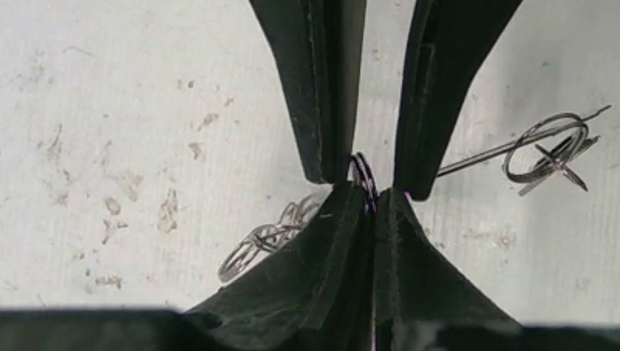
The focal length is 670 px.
Query: Would you say pixel <425, 293> or pixel <484, 122> is farther from the camera?
a. pixel <425, 293>
b. pixel <484, 122>
Result: b
Query: Compute the depth of pixel <272, 96> in camera coordinates.
a. 66.8 cm
b. 32.8 cm
Result: b
Query: Between pixel <274, 93> and pixel <16, 28>, which is nearer the lens?
a. pixel <16, 28>
b. pixel <274, 93>
Result: b
Query: Can you tell how far pixel <153, 99> is from the camera?
a. 35.1 cm
b. 17.3 cm
c. 71.3 cm
Result: a
